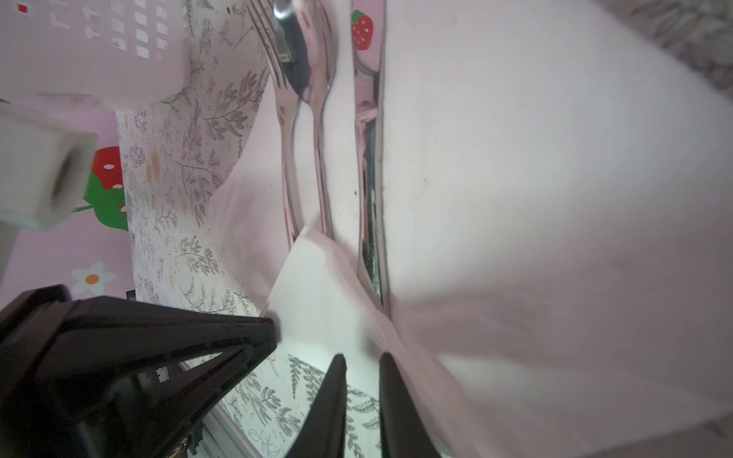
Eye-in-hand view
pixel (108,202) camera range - 51.4cm.
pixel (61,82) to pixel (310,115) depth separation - 3.6cm.
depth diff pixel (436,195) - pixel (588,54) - 2.8cm.
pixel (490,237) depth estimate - 8.0cm.
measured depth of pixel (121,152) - 46.7cm.
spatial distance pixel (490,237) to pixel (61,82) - 26.5cm.
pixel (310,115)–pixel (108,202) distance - 61.9cm.
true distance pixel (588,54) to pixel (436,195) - 5.0cm.
